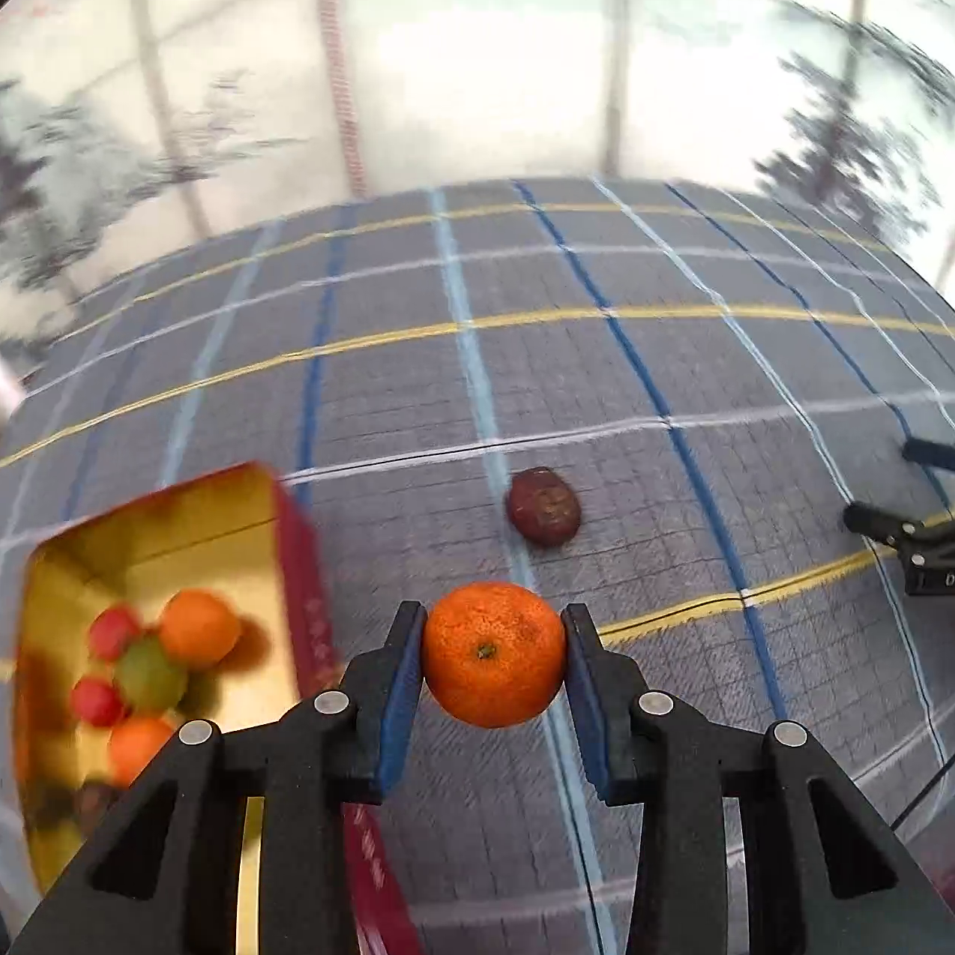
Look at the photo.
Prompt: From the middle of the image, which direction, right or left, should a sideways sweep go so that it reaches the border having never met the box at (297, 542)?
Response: Right.

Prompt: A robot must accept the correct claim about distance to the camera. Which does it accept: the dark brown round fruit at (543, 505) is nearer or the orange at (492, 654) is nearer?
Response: The orange is nearer.

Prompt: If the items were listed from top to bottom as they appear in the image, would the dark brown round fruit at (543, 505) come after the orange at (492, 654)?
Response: No.

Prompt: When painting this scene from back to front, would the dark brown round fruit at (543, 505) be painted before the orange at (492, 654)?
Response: Yes.

